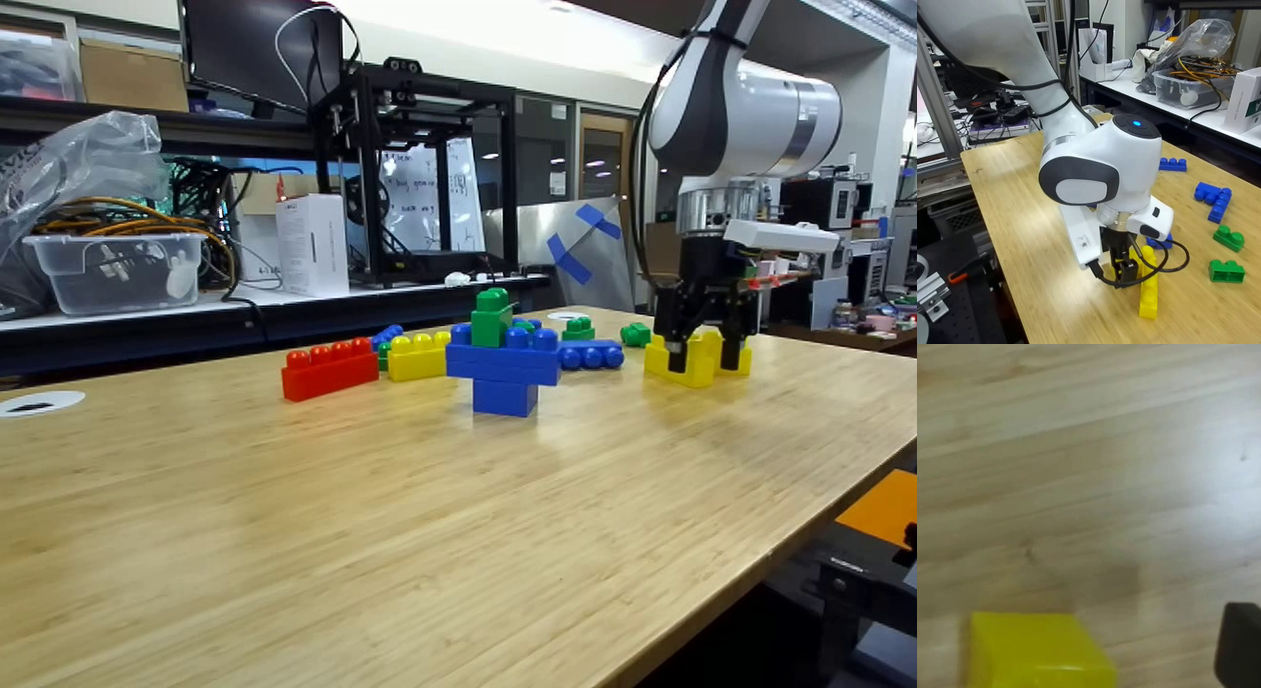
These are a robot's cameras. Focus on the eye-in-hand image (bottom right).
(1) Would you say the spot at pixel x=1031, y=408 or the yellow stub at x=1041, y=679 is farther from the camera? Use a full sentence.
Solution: Given the spot at pixel x=1031, y=408 and the yellow stub at x=1041, y=679, the farther one from the lens is the spot at pixel x=1031, y=408.
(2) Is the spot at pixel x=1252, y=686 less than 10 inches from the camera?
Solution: Yes
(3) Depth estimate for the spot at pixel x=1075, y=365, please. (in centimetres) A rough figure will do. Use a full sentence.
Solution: From the viewpoint of this photo, the spot at pixel x=1075, y=365 is 17 centimetres away.
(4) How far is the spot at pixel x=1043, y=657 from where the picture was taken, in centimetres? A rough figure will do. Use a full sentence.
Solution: Along the camera's viewing axis, the spot at pixel x=1043, y=657 is 15 centimetres out.
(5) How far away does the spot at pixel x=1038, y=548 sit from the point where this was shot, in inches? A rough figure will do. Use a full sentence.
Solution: The z-distance from the camera to the spot at pixel x=1038, y=548 is 7 inches.
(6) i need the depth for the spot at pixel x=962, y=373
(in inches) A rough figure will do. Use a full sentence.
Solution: The distance from the camera to the spot at pixel x=962, y=373 is 6 inches.
